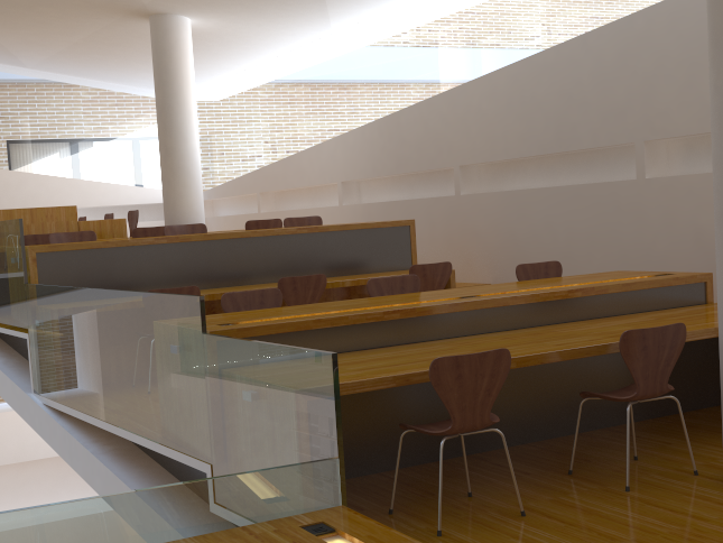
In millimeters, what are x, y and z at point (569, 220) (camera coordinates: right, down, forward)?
(1606, -393, 7827)

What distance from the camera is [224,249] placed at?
750cm

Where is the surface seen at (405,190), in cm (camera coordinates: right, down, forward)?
(44, -83, 1022)

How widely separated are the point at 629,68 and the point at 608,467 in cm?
345

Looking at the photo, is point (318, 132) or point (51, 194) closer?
point (318, 132)

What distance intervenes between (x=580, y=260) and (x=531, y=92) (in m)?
1.42

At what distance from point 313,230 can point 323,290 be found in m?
0.86

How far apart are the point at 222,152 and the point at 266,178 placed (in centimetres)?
177

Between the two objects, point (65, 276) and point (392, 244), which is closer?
point (65, 276)

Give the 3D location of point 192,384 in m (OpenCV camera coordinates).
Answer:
(-0.78, 0.52, 4.56)

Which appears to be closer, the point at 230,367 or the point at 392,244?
the point at 230,367

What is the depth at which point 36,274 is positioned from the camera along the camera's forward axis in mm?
6793

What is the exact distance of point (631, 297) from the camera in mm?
5718

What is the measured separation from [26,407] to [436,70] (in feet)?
16.1

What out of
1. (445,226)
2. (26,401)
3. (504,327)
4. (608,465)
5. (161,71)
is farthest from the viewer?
(161,71)

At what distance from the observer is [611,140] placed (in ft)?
24.2

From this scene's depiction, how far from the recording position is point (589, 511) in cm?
409

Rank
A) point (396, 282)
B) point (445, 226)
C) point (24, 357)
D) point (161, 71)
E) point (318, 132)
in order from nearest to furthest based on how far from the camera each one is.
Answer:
point (396, 282)
point (24, 357)
point (445, 226)
point (161, 71)
point (318, 132)

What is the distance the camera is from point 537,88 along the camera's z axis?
803 centimetres

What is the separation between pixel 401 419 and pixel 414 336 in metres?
0.42

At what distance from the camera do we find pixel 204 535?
3.26m

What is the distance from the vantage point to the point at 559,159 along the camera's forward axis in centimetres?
819

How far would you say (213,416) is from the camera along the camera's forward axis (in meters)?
4.40
